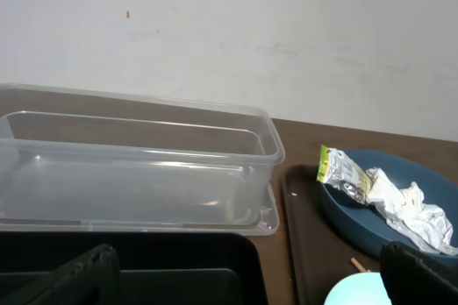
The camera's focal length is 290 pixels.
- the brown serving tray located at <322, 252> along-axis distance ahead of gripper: 17 centimeters
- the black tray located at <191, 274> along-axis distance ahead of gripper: 12 centimeters
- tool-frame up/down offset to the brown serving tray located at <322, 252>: down: 16 centimeters
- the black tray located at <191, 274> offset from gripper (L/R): left: 5 centimeters
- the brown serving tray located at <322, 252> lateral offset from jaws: right: 8 centimeters
